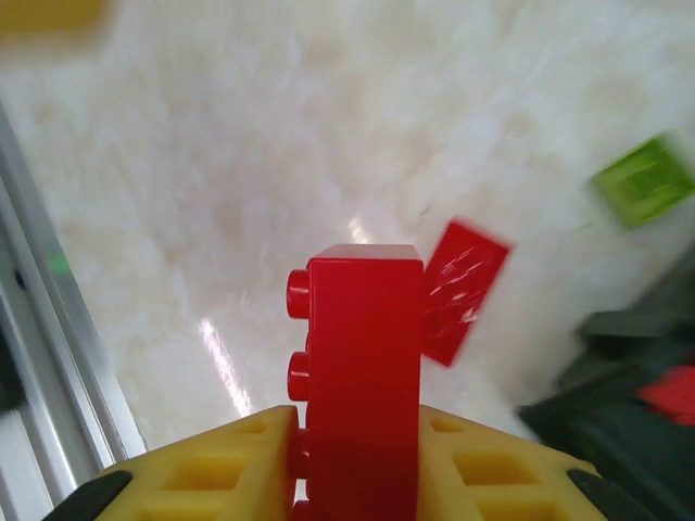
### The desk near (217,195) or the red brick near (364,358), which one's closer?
the red brick

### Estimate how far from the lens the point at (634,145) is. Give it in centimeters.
21.5 centimeters

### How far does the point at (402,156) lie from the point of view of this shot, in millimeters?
232 millimeters

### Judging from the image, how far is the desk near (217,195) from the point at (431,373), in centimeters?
15.3 centimeters

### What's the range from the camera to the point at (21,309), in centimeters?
24.8 centimeters

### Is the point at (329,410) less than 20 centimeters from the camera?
yes

